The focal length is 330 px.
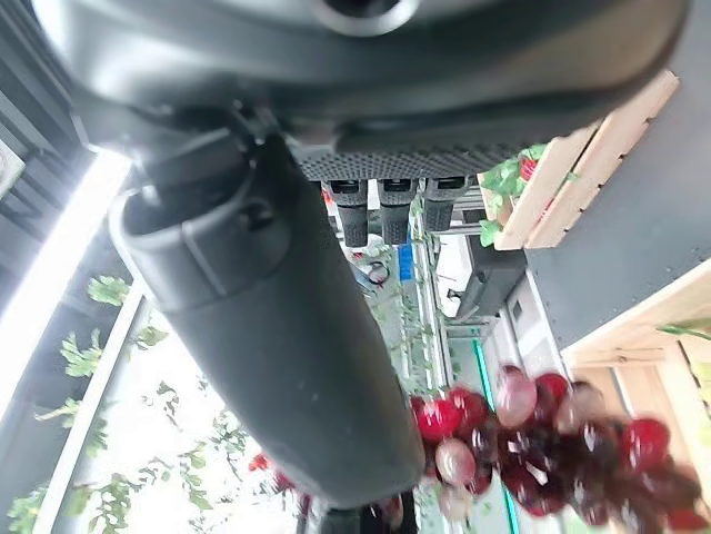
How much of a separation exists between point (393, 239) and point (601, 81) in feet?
0.457

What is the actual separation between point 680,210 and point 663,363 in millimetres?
221

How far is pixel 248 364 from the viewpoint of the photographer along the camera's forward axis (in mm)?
64

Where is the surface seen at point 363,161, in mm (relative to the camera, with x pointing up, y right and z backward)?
(26, 3, -77)

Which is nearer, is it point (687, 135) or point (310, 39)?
point (310, 39)

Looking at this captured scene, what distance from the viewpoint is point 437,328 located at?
3.293 ft

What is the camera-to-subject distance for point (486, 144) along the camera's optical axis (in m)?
0.064

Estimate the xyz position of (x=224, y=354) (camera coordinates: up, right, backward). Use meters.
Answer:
(-0.014, -0.024, -0.062)

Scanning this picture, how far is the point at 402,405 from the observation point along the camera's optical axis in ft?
0.309

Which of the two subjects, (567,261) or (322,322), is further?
(567,261)

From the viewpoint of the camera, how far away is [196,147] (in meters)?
0.051

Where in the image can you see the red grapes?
(533, 433)

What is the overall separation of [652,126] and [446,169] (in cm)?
58.6

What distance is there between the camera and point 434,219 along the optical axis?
0.165 meters

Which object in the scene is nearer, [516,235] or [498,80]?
[498,80]

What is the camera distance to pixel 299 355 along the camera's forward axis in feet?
0.218

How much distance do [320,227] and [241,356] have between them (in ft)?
0.094

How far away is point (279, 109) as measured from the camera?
52 mm
